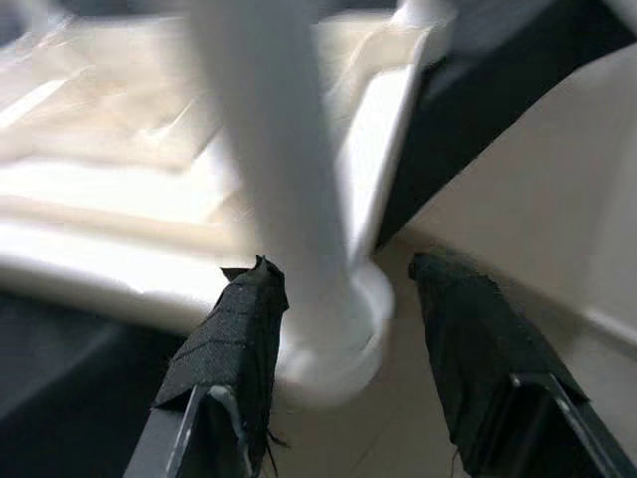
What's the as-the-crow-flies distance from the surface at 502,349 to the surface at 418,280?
Close to 0.037 metres.
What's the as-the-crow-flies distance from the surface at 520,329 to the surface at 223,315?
Close to 0.052 metres.
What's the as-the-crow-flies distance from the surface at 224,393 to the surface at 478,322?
Close to 0.044 metres.
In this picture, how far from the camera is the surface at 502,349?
I'd say 0.065 metres.
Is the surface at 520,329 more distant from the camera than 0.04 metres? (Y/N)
Y
